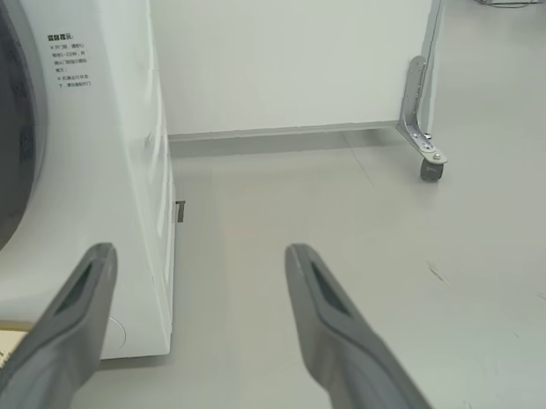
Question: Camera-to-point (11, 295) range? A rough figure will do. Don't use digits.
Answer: fifty centimetres

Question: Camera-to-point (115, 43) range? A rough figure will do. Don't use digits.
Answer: forty centimetres

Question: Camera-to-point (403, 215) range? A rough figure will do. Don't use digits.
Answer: one hundred one centimetres

